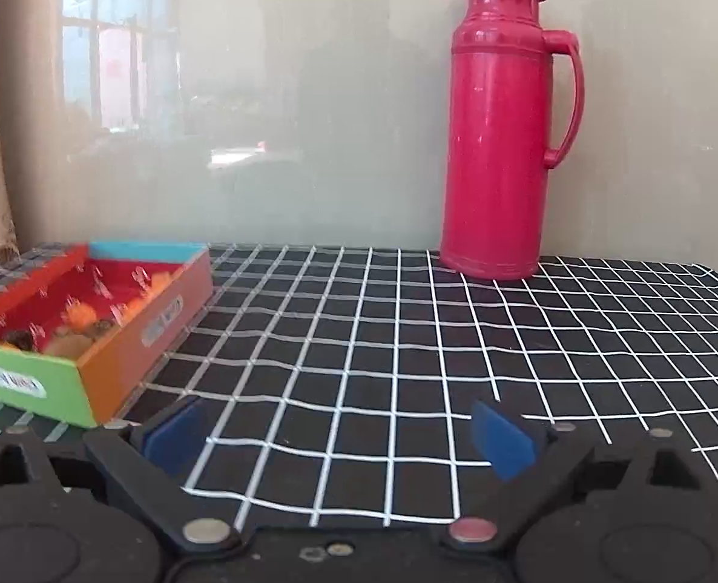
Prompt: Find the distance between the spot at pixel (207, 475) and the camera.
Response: The distance from the camera to the spot at pixel (207, 475) is 24.1 cm.

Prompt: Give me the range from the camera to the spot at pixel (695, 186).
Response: The photo places the spot at pixel (695, 186) at a depth of 56.3 cm.

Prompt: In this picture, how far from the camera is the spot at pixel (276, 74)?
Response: From the viewpoint of this photo, the spot at pixel (276, 74) is 57.2 cm away.

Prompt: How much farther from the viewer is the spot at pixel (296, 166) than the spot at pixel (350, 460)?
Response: The spot at pixel (296, 166) sits deeper in the scene than the spot at pixel (350, 460), by 36.0 cm.

